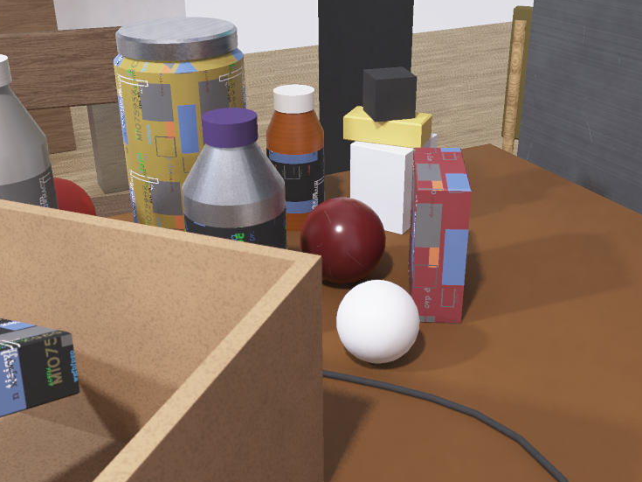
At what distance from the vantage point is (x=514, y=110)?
1.96 metres

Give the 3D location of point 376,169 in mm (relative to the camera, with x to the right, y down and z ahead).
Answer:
(41, -53, 582)

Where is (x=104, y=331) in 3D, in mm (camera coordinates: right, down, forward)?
(-98, 41, 352)

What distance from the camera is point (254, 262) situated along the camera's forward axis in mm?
304

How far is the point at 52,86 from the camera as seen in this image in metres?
1.71

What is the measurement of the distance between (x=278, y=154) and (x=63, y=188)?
0.15 m

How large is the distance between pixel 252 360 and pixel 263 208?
0.18 meters

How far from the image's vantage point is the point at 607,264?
0.55m

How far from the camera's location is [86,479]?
0.36 m

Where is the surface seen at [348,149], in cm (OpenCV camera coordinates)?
(7.6, -25.8, 221.6)

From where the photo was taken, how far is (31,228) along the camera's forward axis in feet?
1.12

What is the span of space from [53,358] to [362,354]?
0.18 m

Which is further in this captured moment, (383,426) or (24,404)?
(383,426)

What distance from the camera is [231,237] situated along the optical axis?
42.4cm

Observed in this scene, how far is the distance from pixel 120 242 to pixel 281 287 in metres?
0.09

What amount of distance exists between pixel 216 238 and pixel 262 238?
0.381ft

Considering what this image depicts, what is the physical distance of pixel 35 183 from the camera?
0.45 m

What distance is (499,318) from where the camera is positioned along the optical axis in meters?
0.48

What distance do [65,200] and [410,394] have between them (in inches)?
10.68
